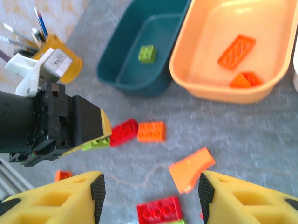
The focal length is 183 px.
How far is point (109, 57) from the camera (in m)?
0.41
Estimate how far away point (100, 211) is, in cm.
8.8
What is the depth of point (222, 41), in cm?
34.7
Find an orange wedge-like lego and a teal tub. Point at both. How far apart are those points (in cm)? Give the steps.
Orange wedge-like lego: pixel (191, 170), depth ≈ 25.7 cm
Teal tub: pixel (125, 70), depth ≈ 43.8 cm
Difference in the image plane ≈ 21.6 cm
Depth difference = 43.8 - 25.7 = 18.1 cm
Straight-line distance = sqrt(difference in the image plane^2 + depth difference^2) = sqrt(21.6^2 + 18.1^2) = 28.2 cm
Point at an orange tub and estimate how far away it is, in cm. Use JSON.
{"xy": [195, 70], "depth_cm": 34.9}
